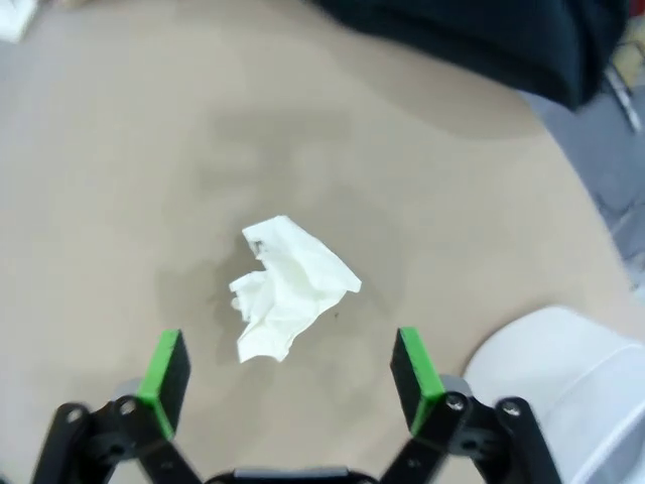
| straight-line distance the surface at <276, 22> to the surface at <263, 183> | 101 mm |
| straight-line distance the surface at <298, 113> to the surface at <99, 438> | 189 mm |
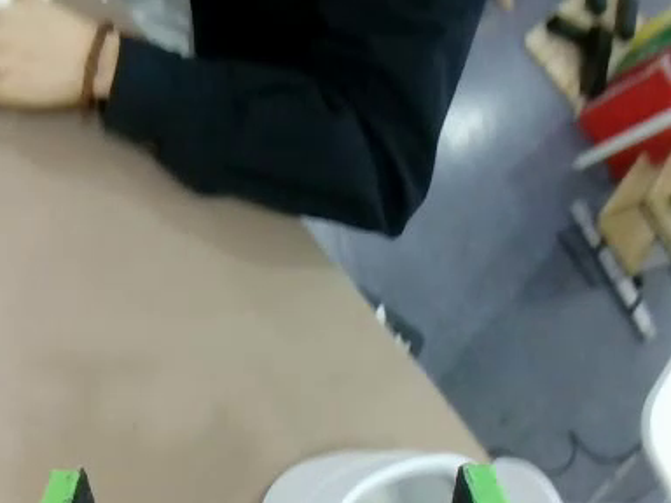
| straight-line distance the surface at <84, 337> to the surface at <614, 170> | 1965 mm |
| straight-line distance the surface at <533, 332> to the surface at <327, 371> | 1361 mm |
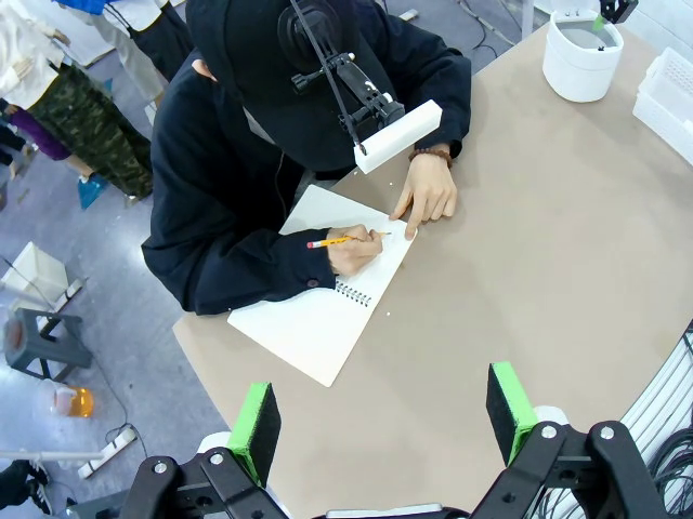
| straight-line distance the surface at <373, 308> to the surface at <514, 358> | 221 mm |
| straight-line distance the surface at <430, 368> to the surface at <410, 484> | 172 mm |
